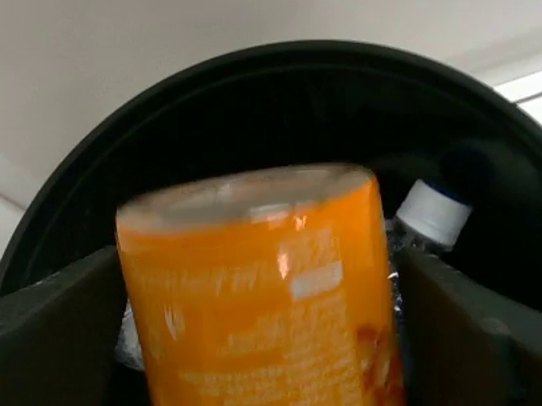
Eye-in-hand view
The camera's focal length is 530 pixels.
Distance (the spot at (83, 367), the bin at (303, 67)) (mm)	157
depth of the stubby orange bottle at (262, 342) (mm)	106
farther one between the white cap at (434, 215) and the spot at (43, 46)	spot at (43, 46)
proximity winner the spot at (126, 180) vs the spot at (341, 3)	spot at (126, 180)
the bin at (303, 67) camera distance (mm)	228
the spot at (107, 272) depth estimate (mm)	132
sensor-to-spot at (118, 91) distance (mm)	410
